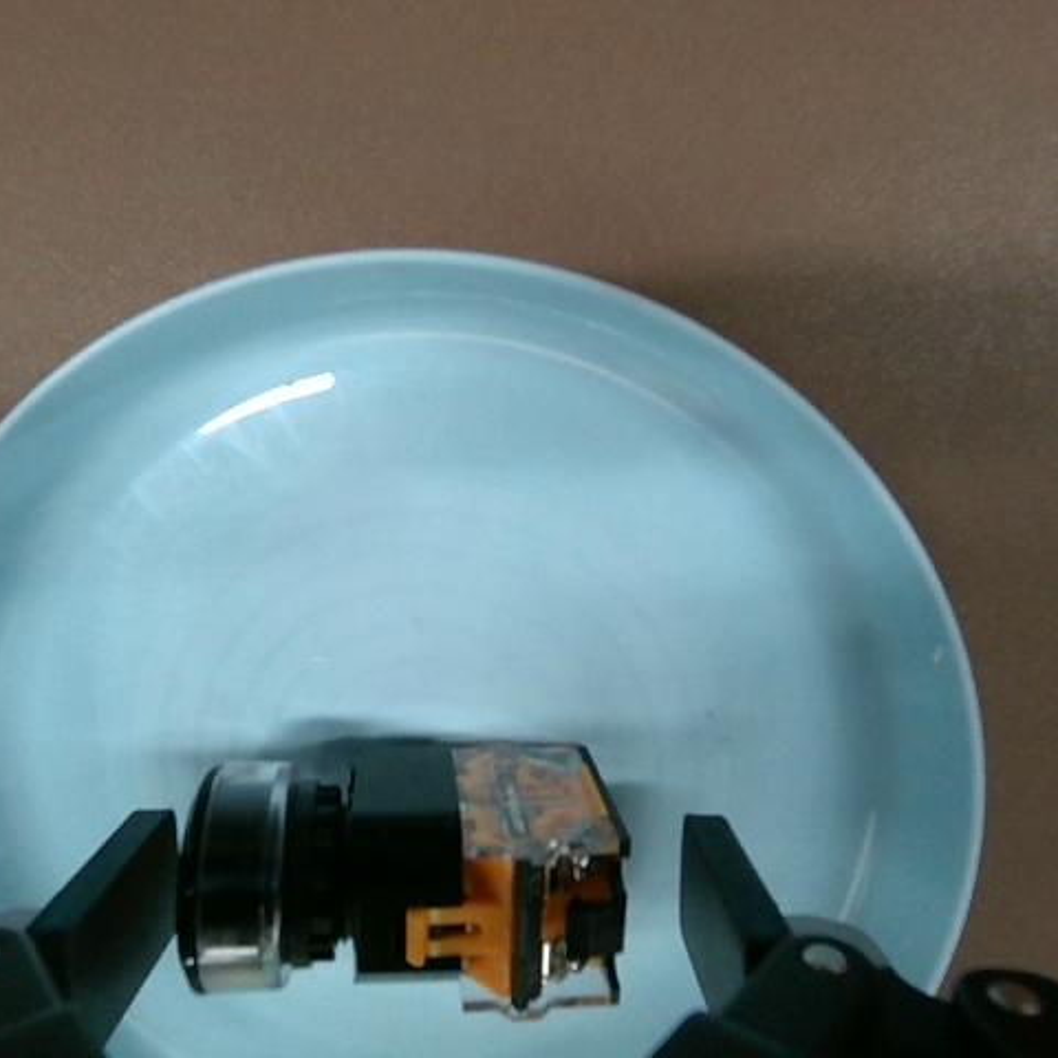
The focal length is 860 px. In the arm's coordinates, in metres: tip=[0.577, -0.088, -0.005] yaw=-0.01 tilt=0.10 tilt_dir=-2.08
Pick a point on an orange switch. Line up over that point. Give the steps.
Orange switch: at (433, 871)
Where the gripper would land: (429, 861)
Error right in the picture ≈ 0.006 m
Error up in the picture ≈ 0.020 m
Picture right, in the arm's axes = (cos(yaw), sin(yaw)) = (cos(-0.01), sin(-0.01)) = (1.000, -0.010)
Picture up, in the arm's axes = (-sin(yaw), cos(yaw)) = (0.010, 1.000)
Move = error right * picture right + error up * picture up = 0.006 * (1.000, -0.010) + 0.020 * (0.010, 1.000) = (0.006, 0.020) m
Target = tip + move = (0.577, -0.088) + (0.006, 0.020) = (0.583, -0.068) m
Length of the move = sqrt(0.006^2 + 0.020^2) = 0.021 m
Lined up to begin with (within 0.02 m)? 0.021 >= 0.02, so no
